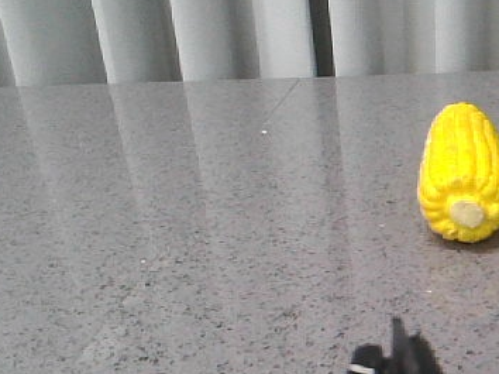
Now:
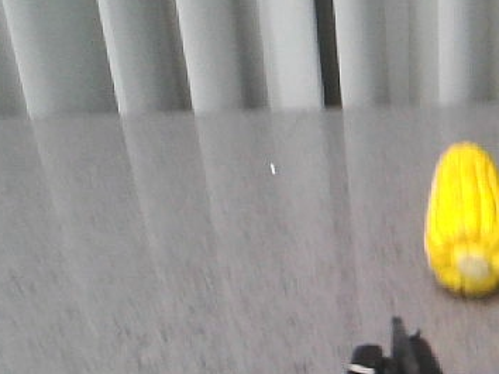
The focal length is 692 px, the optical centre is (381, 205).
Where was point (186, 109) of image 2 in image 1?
[176, 80]
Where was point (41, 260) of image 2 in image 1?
[24, 215]
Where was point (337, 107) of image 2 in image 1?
[330, 77]
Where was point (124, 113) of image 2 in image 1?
[113, 83]
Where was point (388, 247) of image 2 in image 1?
[380, 202]
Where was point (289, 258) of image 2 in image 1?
[279, 213]
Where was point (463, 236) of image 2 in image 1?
[456, 181]
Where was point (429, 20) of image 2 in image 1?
out of view
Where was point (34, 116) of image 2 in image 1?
[22, 87]
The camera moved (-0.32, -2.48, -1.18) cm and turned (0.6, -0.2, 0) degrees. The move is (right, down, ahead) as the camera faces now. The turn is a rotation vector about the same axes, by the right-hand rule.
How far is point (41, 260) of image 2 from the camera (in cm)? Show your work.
In image 1: (24, 215)
Lens distortion: small
With the camera's turn undone = (24, 215) rotated by (-0.6, 0.2, 0) degrees = (27, 222)
Parallax in y = 222 − 260 = -38 px
Pixels from centre = 222 − 205 = 17 px
Depth = (focal length × move down − pixels from centre × move ahead) / parallax = (692 × (-2.48) − 17 × (-1.18)) / (-38) = (-1716.16 − (-20.06)) / (-38) = -1696.1 / (-38) = 44.6 cm
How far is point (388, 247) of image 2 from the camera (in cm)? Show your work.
In image 1: (380, 202)
Lens distortion: small
With the camera's turn undone = (380, 202) rotated by (-0.6, 0.2, 0) degrees = (382, 209)
Parallax in y = 209 − 247 = -38 px
Pixels from centre = 209 − 205 = 4 px
Depth = (focal length × move down − pixels from centre × move ahead) / parallax = (692 × (-2.48) − 4 × (-1.18)) / (-38) = (-1716.16 − (-4.72)) / (-38) = -1711.44 / (-38) = 45.0 cm
